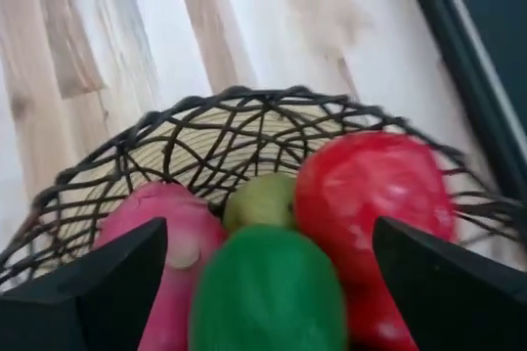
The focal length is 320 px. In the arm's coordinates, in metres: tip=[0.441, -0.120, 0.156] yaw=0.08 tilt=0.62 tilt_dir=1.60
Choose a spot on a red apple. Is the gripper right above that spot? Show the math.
Red apple: at (374, 196)
Spot straight below the gripper: (265, 235)
Offset right in the image ≈ 0.045 m
Offset up in the image ≈ 0.016 m
Image right, in the arm's axes = (cos(yaw), sin(yaw)) = (cos(0.08), sin(0.08)) = (0.997, 0.080)
Image up, in the arm's axes = (-sin(yaw), cos(yaw)) = (-0.080, 0.997)
Move = offset right * image right + offset up * image up = 0.045 * (0.997, 0.080) + 0.016 * (-0.080, 0.997) = (0.044, 0.020) m
New position = tip + move = (0.441, -0.120) + (0.044, 0.020) = (0.485, -0.100) m
Distance to move = sqrt(0.044^2 + 0.020^2) = 0.048 m
Lined up (within 0.02 m)? 0.048 >= 0.02, so no
